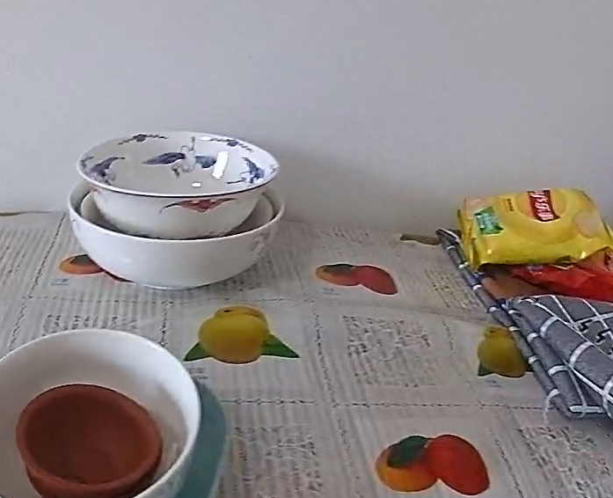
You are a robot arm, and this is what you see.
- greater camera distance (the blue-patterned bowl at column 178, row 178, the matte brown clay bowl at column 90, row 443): the blue-patterned bowl
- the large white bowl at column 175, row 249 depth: 40.9 centimeters
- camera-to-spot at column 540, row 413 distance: 41.3 centimeters
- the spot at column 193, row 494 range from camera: 24.1 centimeters
